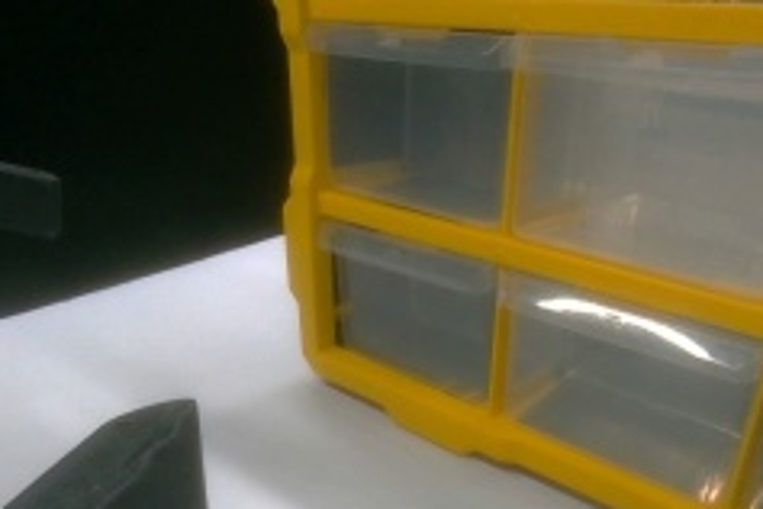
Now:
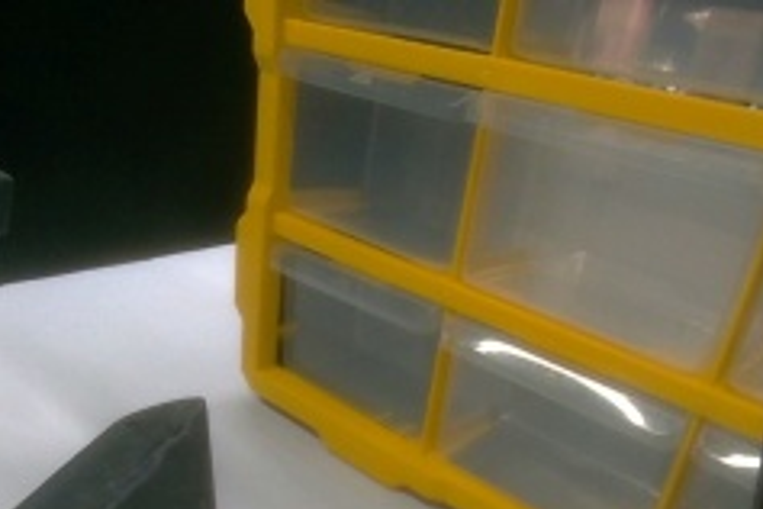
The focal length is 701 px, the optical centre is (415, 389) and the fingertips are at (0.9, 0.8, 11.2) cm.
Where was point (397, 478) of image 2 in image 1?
[467, 444]
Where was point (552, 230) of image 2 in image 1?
[602, 173]
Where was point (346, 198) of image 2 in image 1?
[387, 170]
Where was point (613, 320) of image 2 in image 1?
[676, 257]
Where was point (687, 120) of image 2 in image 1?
[736, 29]
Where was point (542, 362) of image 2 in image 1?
[605, 309]
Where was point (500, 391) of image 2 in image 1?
[565, 345]
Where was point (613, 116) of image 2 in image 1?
[655, 38]
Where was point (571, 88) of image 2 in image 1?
[607, 15]
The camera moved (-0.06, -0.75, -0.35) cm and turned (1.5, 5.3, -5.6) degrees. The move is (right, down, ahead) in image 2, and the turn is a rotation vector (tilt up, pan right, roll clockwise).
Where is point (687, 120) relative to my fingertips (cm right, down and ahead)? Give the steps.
Same point in image 1: (736, 29)
Lens distortion: small
Corrected for the turn = (736, 29) rotated by (-1.5, -5.3, 5.6) degrees = (688, 93)
Parallax in y = 93 - 120 = -27 px
Pixels from centre = 93 - 389 = -296 px
Depth = (focal length * move down - pixels from centre * move ahead) / parallax = (701 * (-0.75) - (-296) * (-0.35)) / (-27) = (-525.75 - 103.6) / (-27) = -629.35 / (-27) = 23.3 cm
Right of the camera = (x - centre x) * depth / focal length = (687 - 415) * 23.3 / 701 = 9.0 cm
Down from the camera = (y - centre y) * depth / focal length = (120 - 389) * 23.3 / 701 = -8.9 cm
From the fingertips = (right, down, depth) - fingertips = (9.0, -8.9, 23.3) - (0.9, 0.8, 11.2) = (8.1, -9.7, 12.1) cm
If I closed now, would that point be between the fingertips? no
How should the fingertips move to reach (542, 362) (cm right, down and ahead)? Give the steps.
Same point in image 1: (605, 309)
Lens distortion: small
Corrected for the turn = (605, 309) rotated by (-1.5, -5.3, 5.6) degrees = (542, 344)
Parallax in y = 344 - 362 = -18 px
Pixels from centre = 344 - 389 = -45 px
Depth = (focal length * move down - pixels from centre * move ahead) / parallax = (701 * (-0.75) - (-45) * (-0.35)) / (-18) = (-525.75 - 15.75) / (-18) = -541.5 / (-18) = 30.1 cm
Right of the camera = (x - centre x) * depth / focal length = (542 - 415) * 30.1 / 701 = 5.5 cm
Down from the camera = (y - centre y) * depth / focal length = (362 - 389) * 30.1 / 701 = -1.2 cm
From the fingertips = (right, down, depth) - fingertips = (5.5, -1.2, 30.1) - (0.9, 0.8, 11.2) = (4.6, -2.0, 18.9) cm
If I closed now, would that point be between the fingertips? no
